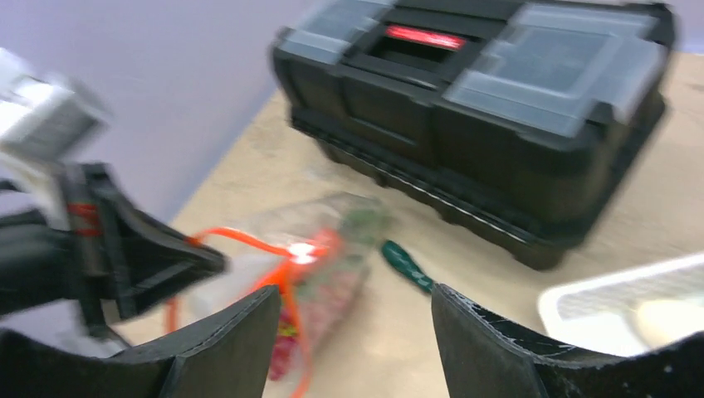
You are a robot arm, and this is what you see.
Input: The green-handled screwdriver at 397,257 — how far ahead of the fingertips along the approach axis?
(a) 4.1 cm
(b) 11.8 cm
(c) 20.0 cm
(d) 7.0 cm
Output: c
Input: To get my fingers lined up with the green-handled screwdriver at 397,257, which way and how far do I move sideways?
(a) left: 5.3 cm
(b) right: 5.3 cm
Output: b
